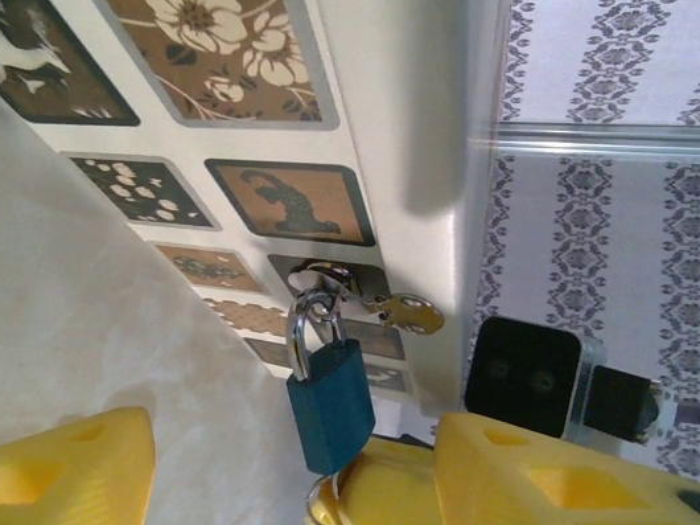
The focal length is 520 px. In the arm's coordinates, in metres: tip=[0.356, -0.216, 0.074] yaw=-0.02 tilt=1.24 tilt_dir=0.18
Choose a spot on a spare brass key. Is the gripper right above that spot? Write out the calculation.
Spare brass key: at (411, 311)
Going straight down, the gripper lands at: (39, 378)
Gap right in the image ≈ 0.045 m
Gap up in the image ≈ 0.009 m
Image right, in the arm's axes = (cos(yaw), sin(yaw)) = (cos(-0.02), sin(-0.02)) = (1.000, -0.020)
Image up, in the arm's axes = (-sin(yaw), cos(yaw)) = (0.020, 1.000)
Move = gap right × image right + gap up × image up = 0.045 × (1.000, -0.020) + 0.009 × (0.020, 1.000) = (0.045, 0.008) m
Target = tip + move = (0.356, -0.216) + (0.045, 0.008) = (0.401, -0.208) m
Length of the move = √(0.045² + 0.008²) = 0.046 m
Lined up (within 0.02 m)? 0.046 ≥ 0.02, so no
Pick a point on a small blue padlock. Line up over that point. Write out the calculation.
Small blue padlock: at (332, 402)
Going straight down, the gripper lands at: (39, 378)
Gap right in the image ≈ 0.029 m
Gap up in the image ≈ -0.009 m
Image right, in the arm's axes = (cos(yaw), sin(yaw)) = (cos(-0.02), sin(-0.02)) = (1.000, -0.020)
Image up, in the arm's axes = (-sin(yaw), cos(yaw)) = (0.020, 1.000)
Move = gap right × image right + gap up × image up = 0.029 × (1.000, -0.020) + (-0.009) × (0.020, 1.000) = (0.029, -0.010) m
Target = tip + move = (0.356, -0.216) + (0.029, -0.010) = (0.385, -0.226) m
Length of the move = √(0.029² + (-0.010)²) = 0.031 m
Lined up before moving (within 0.02 m)? 0.031 ≥ 0.02, so no
